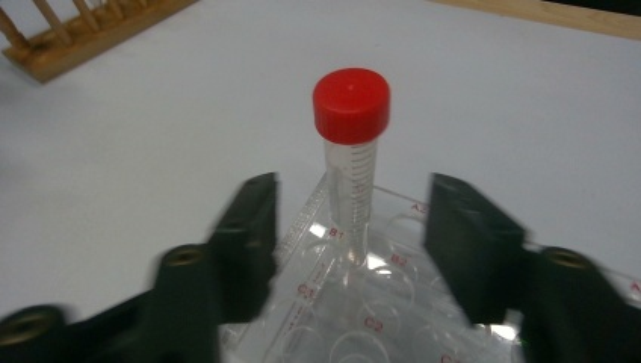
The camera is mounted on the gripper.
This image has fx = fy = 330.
The front-to-back separation from point (197,325) back to point (303,177) is 0.181 m.
Comparing point (478,235) with point (118,77), the nearer to the camera is point (478,235).
The straight-line distance between point (478,235) and point (197,325) is 0.059 m.
The range from the camera to point (236,100) is 0.287 m.
In this image, the depth of point (111,118) is roughly 0.282 m.
